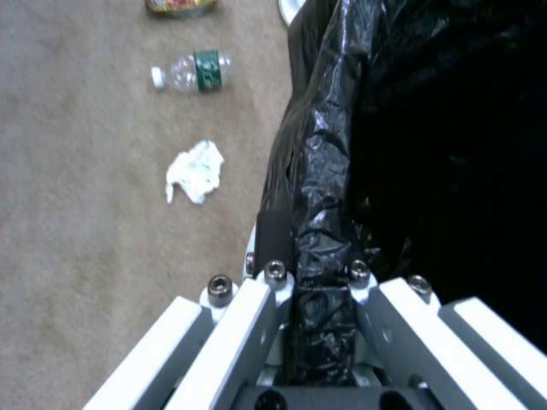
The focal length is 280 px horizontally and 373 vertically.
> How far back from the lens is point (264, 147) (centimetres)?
61.1 cm
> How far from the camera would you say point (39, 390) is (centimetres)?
39.0 cm
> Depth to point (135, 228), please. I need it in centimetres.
49.9 cm
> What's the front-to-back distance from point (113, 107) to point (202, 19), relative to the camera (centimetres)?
14.5 cm
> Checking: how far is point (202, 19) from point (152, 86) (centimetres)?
21.4 cm
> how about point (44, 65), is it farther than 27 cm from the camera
yes
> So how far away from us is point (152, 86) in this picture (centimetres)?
61.3 cm
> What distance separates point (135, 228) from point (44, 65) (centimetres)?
35.2 cm
